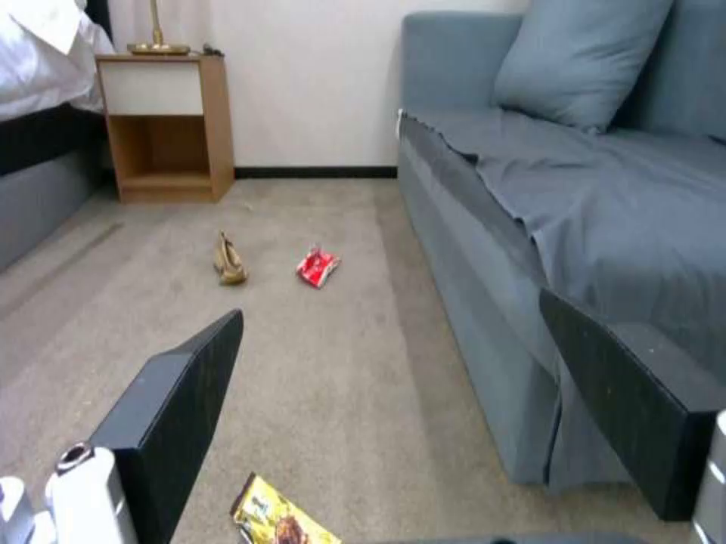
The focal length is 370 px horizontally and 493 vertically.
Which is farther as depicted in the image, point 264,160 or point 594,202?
point 264,160

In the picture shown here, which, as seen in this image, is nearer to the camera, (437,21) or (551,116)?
(551,116)

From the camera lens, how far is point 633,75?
3.346 feet

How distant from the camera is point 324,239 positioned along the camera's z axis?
129.0 cm

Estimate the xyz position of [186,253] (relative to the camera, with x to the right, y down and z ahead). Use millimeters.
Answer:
(-563, -34, 1187)

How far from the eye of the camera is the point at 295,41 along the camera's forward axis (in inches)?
66.99

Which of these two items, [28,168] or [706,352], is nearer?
[706,352]

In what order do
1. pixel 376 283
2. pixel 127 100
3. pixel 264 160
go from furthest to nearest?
pixel 264 160, pixel 127 100, pixel 376 283

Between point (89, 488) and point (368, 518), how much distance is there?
0.509 metres

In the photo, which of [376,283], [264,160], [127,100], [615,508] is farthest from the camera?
[264,160]

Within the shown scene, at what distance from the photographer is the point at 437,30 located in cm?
157.4

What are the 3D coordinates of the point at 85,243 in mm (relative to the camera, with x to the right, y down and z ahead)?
(-915, -60, 1221)

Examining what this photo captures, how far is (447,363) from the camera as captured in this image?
2.565 ft

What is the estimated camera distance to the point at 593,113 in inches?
40.86

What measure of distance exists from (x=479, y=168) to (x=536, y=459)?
0.365 metres

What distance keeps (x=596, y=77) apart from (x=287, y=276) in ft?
3.182

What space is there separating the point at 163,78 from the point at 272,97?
489 millimetres

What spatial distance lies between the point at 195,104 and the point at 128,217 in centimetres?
41.6

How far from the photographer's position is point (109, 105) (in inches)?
56.32

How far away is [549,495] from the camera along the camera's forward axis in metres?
0.542

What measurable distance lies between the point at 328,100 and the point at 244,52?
412mm

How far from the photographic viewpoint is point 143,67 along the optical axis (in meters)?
1.395

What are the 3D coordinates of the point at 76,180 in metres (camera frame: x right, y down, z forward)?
(-1.113, -0.256, 1.437)
